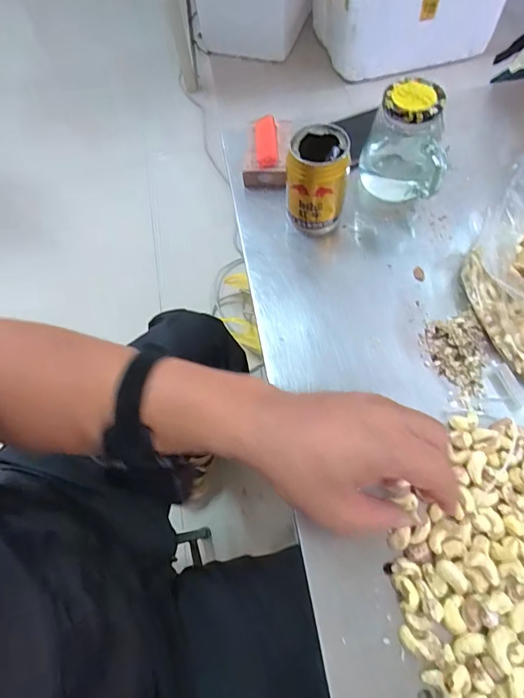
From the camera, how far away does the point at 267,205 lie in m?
0.503

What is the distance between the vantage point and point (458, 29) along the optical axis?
1.479 m

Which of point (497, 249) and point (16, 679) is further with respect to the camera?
point (497, 249)

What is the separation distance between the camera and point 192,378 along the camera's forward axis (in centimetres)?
30.0

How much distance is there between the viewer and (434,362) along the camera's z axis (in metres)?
0.405

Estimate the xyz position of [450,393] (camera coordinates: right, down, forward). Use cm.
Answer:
(17.2, 4.1, 39.0)

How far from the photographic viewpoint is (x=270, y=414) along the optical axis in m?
0.278

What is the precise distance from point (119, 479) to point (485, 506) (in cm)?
29.6

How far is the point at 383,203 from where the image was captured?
1.616 ft

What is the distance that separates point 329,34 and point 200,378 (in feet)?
5.309

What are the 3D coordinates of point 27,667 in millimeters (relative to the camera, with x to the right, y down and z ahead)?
(-120, 163, 218)

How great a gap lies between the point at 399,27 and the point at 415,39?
0.085 meters

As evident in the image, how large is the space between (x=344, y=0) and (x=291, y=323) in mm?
1437

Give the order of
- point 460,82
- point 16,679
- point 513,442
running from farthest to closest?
1. point 460,82
2. point 513,442
3. point 16,679

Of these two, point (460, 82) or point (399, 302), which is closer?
point (399, 302)

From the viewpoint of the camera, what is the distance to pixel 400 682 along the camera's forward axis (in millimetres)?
303

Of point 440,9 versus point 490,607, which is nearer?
point 490,607

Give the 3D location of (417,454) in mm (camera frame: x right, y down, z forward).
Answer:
(93, 63, 255)

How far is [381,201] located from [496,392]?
0.246 meters

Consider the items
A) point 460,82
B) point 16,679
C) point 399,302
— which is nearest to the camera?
point 16,679

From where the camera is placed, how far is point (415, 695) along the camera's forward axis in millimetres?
300

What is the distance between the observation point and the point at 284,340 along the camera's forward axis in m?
0.429

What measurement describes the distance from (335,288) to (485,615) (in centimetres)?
30.9
